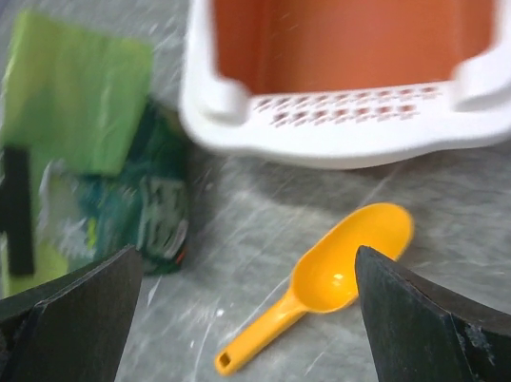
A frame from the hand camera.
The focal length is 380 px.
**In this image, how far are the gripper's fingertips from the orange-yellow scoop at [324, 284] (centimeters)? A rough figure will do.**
22 cm

